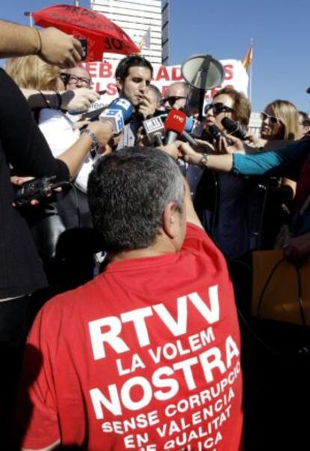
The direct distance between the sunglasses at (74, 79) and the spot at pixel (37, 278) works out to 1.79 metres.
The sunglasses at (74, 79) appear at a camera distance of 3.68 metres.
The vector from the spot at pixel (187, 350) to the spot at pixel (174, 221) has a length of 0.39 metres.
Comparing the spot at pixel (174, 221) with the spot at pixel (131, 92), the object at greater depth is the spot at pixel (131, 92).
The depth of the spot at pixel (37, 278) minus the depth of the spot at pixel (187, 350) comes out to 0.30 metres.
